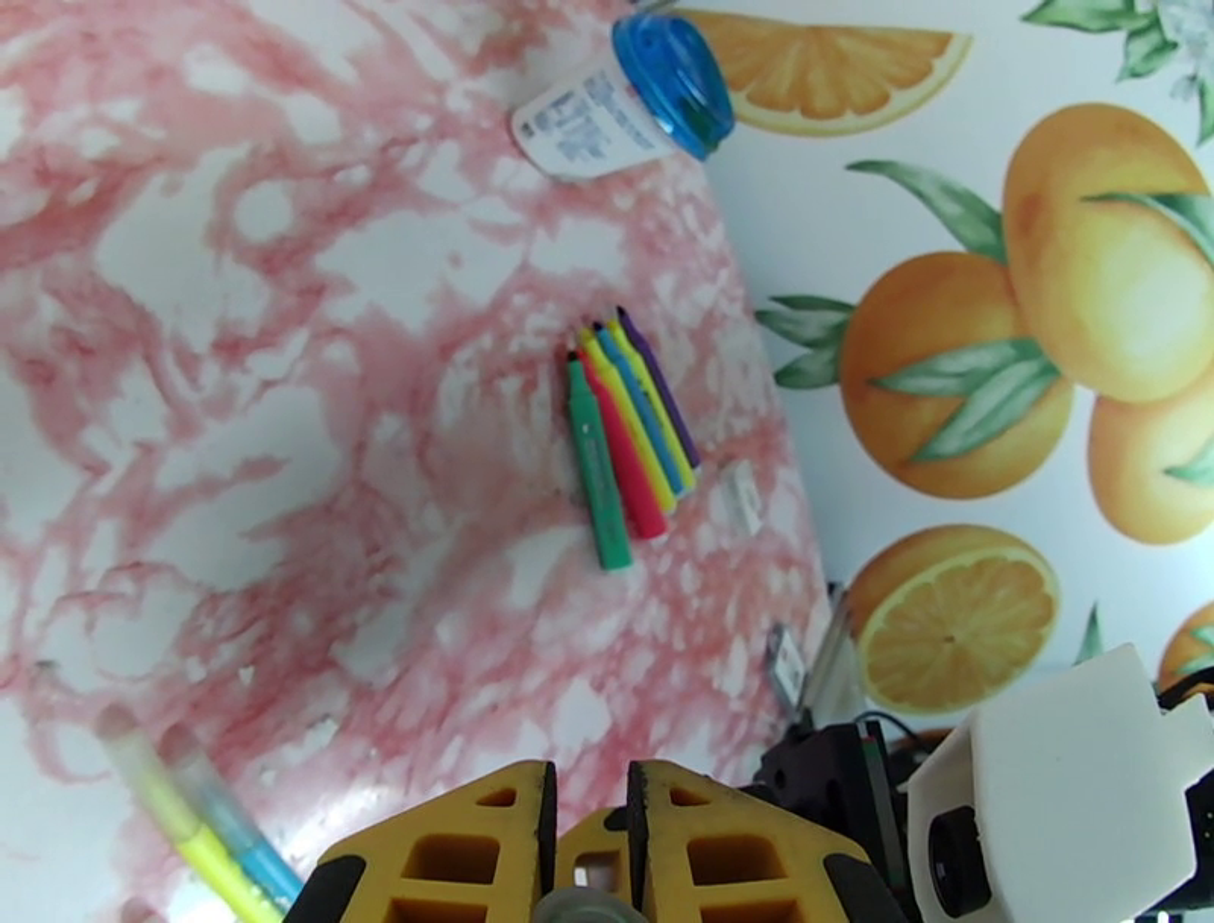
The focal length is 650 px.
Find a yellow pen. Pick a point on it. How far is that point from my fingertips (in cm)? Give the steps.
Where the fingertips would meet: at (609, 784), depth ≈ 9.0 cm
Yellow pen: at (600, 363), depth ≈ 35.8 cm
Ahead = object depth - fingertip depth = 35.8 - 9.0 = 26.8 cm
Right of the fingertips ≈ 0.1 cm
Down from the fingertips ≈ -10.7 cm
Distance = √(ahead² + right² + down²) = √(26.8² + 0.1² + (-10.7)²) = 28.9 cm
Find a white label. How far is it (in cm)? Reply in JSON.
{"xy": [588, 126], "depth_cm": 31.7}
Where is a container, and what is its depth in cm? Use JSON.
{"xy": [651, 97], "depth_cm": 28.6}
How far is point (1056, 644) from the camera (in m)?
0.604
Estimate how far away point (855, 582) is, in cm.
72.3
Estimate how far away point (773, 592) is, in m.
0.537
